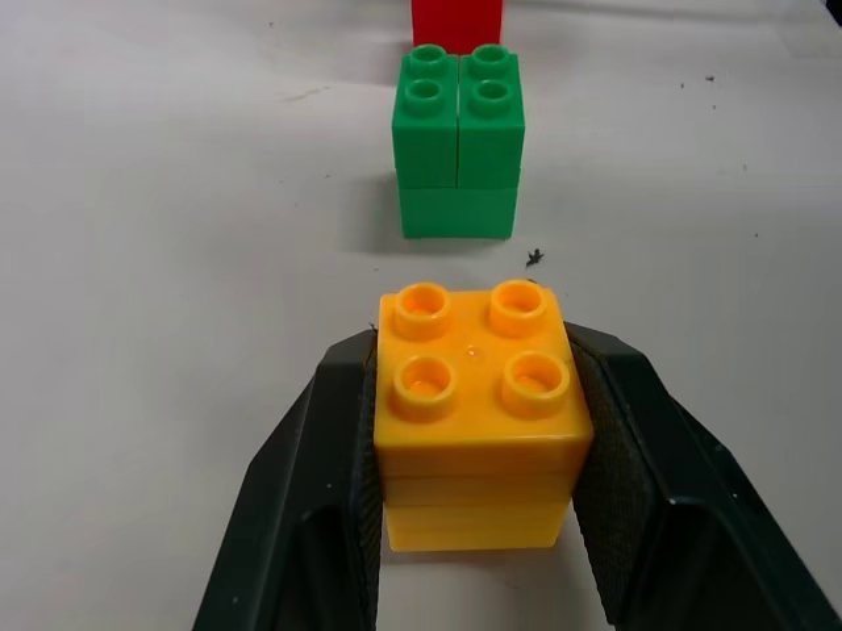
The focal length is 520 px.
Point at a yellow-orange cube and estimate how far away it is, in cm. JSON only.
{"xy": [475, 416], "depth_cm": 7.4}
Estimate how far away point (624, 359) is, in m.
0.074
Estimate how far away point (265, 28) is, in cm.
25.0
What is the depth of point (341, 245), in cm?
16.4
